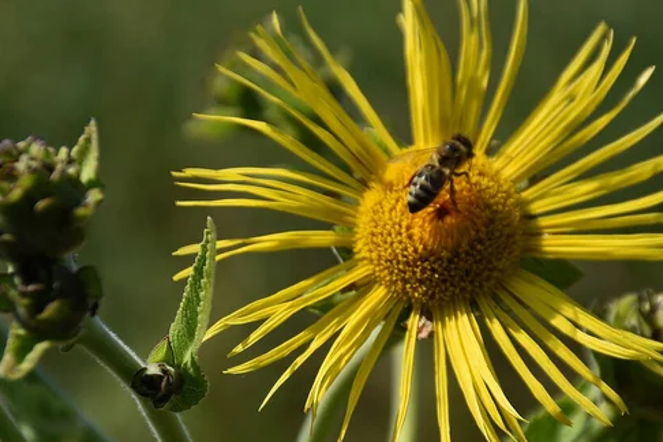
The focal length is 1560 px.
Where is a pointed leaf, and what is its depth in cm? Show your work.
Position in the image: (195, 302)
Edge pixels: (180, 364), (212, 218)
Size in pixels = √((212 - 180)² + (364 - 218)²) = 149 px
Actual size ≈ 1.8 cm
Distance = focal length · actual size / size in pixels = 1560 · 1.8 / 149 = 18.8 cm
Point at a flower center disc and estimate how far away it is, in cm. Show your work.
Position in the image: (441, 233)
Edge pixels: (355, 243), (521, 227)
Size in pixels = √((521 - 355)² + (243 - 227)²) = 167 px
Actual size ≈ 2.5 cm
Distance = focal length · actual size / size in pixels = 1560 · 2.5 / 167 = 23.4 cm
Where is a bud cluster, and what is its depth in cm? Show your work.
Position in the image: (30, 242)
Edge pixels: (19, 375), (36, 138)
Size in pixels = √((36 - 19)² + (375 - 138)²) = 238 px
Actual size ≈ 2.7 cm
Distance = focal length · actual size / size in pixels = 1560 · 2.7 / 238 = 17.7 cm
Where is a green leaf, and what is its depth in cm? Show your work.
Position in the image: (186, 337)
Edge pixels: (168, 409), (212, 218)
Size in pixels = √((212 - 168)² + (409 - 218)²) = 196 px
Actual size ≈ 2.4 cm
Distance = focal length · actual size / size in pixels = 1560 · 2.4 / 196 = 19.1 cm
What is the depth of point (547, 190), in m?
0.239
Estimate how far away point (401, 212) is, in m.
0.238
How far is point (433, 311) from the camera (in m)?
0.229
